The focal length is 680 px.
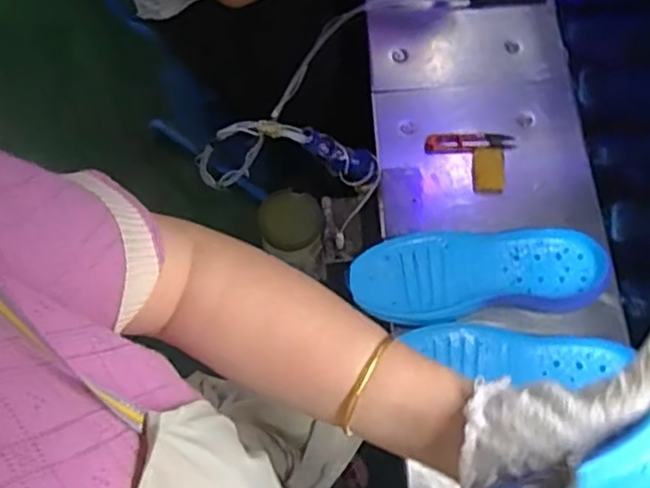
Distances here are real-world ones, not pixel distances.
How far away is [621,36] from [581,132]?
0.508ft

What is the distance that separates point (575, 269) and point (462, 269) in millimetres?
112

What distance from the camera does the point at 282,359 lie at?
380 mm

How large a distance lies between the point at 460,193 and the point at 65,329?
575 mm

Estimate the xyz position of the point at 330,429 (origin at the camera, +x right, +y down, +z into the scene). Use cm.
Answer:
(0.4, 14.8, 54.3)

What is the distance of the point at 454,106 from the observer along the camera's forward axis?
807 mm

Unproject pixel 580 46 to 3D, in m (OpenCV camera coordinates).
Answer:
(0.329, -0.255, 0.881)

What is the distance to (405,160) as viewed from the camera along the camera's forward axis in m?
0.788

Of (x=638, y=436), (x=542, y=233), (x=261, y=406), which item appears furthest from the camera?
(x=542, y=233)

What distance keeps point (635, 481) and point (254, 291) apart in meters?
0.206

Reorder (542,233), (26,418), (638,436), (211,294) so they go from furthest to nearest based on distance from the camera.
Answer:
1. (542,233)
2. (211,294)
3. (638,436)
4. (26,418)

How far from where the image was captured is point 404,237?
2.355 feet

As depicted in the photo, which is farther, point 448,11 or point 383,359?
point 448,11

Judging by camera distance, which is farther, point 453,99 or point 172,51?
point 172,51

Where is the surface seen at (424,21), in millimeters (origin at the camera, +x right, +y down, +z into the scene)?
(127, -284, 876)

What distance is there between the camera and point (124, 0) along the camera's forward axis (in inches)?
42.58

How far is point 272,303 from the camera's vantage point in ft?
1.231

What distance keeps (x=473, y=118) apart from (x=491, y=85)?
0.183ft

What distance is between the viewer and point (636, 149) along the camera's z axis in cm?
83.6

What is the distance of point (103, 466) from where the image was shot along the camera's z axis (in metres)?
0.239

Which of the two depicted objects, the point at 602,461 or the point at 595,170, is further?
the point at 595,170

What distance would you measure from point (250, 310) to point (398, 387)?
90 millimetres

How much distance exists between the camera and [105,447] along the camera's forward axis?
242 millimetres
